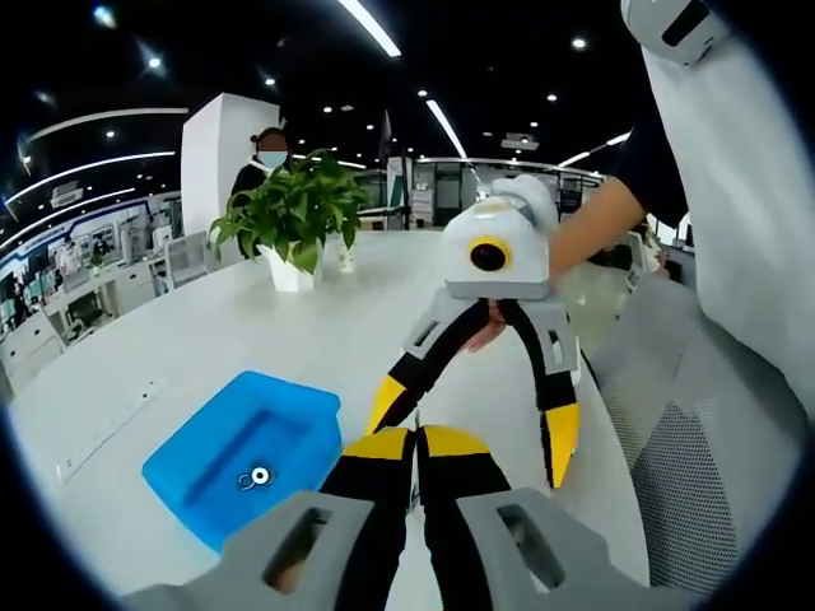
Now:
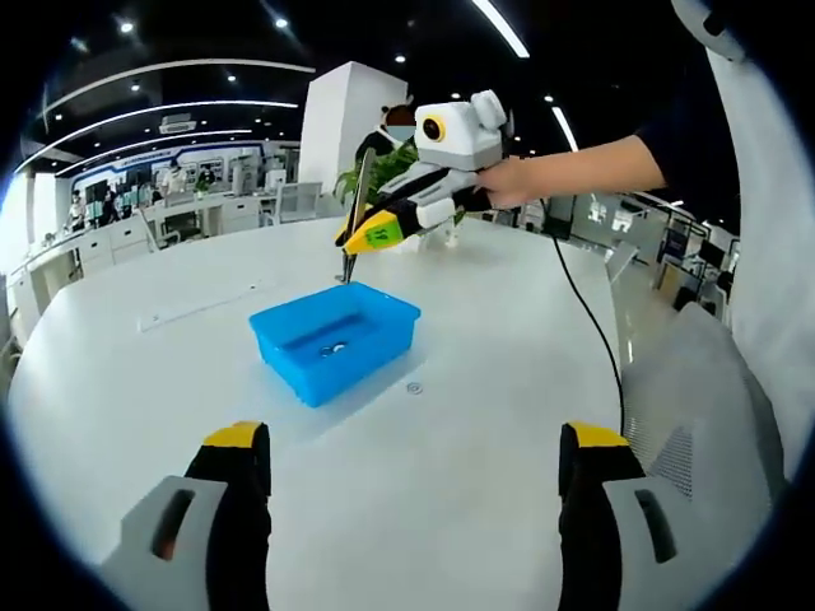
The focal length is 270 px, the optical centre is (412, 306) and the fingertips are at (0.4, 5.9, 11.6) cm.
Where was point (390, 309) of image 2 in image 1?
[303, 404]
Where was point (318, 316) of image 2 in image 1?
[221, 430]
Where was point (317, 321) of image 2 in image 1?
[222, 437]
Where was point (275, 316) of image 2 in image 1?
[170, 452]
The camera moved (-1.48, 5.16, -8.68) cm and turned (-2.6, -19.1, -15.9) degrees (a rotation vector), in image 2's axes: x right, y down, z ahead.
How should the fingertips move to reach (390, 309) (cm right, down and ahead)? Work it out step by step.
In image 1: (303, 404)
Lens distortion: noticeable, but triangulation still works here
With the camera's turn undone = (303, 404) rotated by (2.6, 19.1, 15.9) degrees = (380, 364)
Parallax in y = 364 - 309 = 55 px
Pixels from centre = 364 - 306 = 58 px
Depth = (focal length * move down - pixels from centre * move ahead) / parallax = (270 * 5.16 - 58 * (-8.68)) / 55 = (1393.2 - (-503.44)) / 55 = 1896.64 / 55 = 34.5 cm
Right of the camera = (x - centre x) * depth / focal length = (390 - 412) * 34.5 / 270 = -2.8 cm
Down from the camera = (y - centre y) * depth / focal length = (309 - 306) * 34.5 / 270 = 0.4 cm
From the fingertips = (right, down, depth) - fingertips = (-2.8, 0.4, 34.5) - (0.4, 5.9, 11.6) = (-3.2, -5.5, 22.9) cm
Between the fingers? no
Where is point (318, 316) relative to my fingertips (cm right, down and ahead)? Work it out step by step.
In image 1: (221, 430)
Lens distortion: too large to triangulate
Depth ≈ 33.1 cm
Right of the camera ≈ -12.0 cm
Down from the camera ≈ 1.2 cm
From the fingertips = (right, down, depth) - fingertips = (-12.0, 1.2, 33.1) - (0.4, 5.9, 11.6) = (-12.4, -4.7, 21.5) cm
Between the fingers? no
